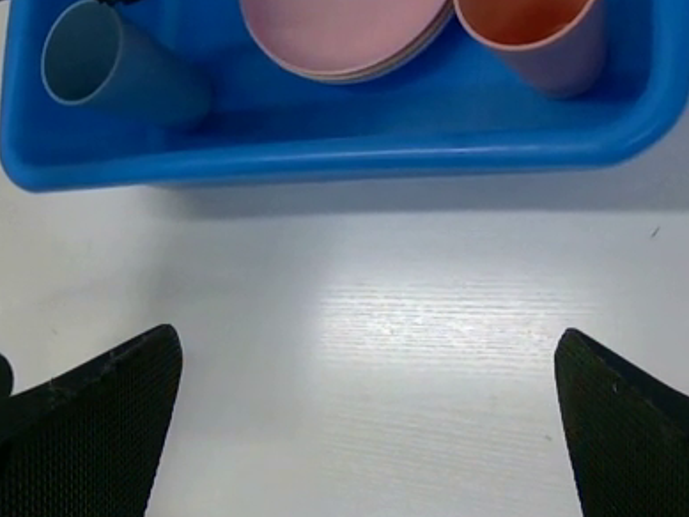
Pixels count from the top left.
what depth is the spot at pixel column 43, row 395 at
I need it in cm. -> 10.5 centimeters
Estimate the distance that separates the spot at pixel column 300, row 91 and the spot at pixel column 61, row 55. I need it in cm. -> 19.3 centimeters
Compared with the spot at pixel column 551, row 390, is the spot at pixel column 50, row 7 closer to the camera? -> nope
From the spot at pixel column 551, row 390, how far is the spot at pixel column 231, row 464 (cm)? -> 28.2 centimeters
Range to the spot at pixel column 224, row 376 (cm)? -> 61.5 centimeters
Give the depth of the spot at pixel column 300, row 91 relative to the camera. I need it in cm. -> 61.0 centimeters
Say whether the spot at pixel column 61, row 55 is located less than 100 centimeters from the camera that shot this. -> yep
